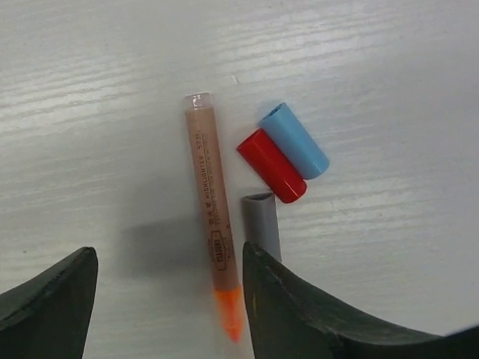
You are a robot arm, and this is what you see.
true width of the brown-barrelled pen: 1.1 cm.
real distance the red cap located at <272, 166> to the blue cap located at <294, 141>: 1.3 cm.
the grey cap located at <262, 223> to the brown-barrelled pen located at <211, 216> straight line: 2.1 cm.
